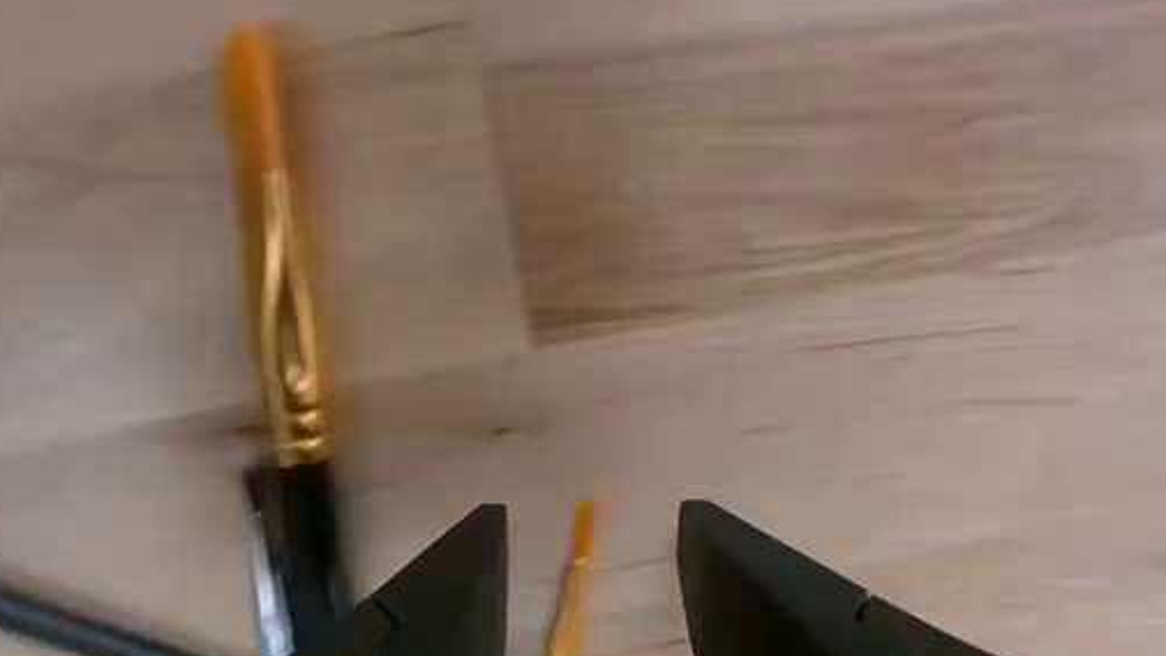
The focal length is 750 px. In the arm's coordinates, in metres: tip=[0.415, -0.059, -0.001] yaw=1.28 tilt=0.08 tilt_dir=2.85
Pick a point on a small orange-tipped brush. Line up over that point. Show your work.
Small orange-tipped brush: pixel (562, 608)
Spot straight below the gripper: (602, 503)
Error right in the image ≈ -0.006 m
Error up in the image ≈ -0.018 m
Image right, in the arm's axes = (cos(yaw), sin(yaw)) = (cos(1.28), sin(1.28)) = (0.287, 0.958)
Image up, in the arm's axes = (-sin(yaw), cos(yaw)) = (-0.958, 0.287)
Move = error right · image right + error up · image up = -0.006 · (0.287, 0.958) + (-0.018) · (-0.958, 0.287) = (0.016, -0.011) m
New position = tip + move = (0.415, -0.059) + (0.016, -0.011) = (0.431, -0.070) m
Length of the move = √(0.016² + (-0.011)²) = 0.019 m
Lined up before the move (within 0.02 m)? 0.019 < 0.02, so yes
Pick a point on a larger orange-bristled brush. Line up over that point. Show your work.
Larger orange-bristled brush: pixel (280, 259)
Spot straight below the gripper: (602, 503)
Error right in the image ≈ -0.046 m
Error up in the image ≈ 0.037 m
Image right, in the arm's axes = (cos(yaw), sin(yaw)) = (cos(1.28), sin(1.28)) = (0.287, 0.958)
Image up, in the arm's axes = (-sin(yaw), cos(yaw)) = (-0.958, 0.287)
Move = error right · image right + error up · image up = -0.046 · (0.287, 0.958) + 0.037 · (-0.958, 0.287) = (-0.049, -0.033) m
New position = tip + move = (0.415, -0.059) + (-0.049, -0.033) = (0.366, -0.092) m
Length of the move = √((-0.049)² + (-0.033)²) = 0.059 m
Lined up before the move (within 0.02 m)? 0.059 ≥ 0.02, so no
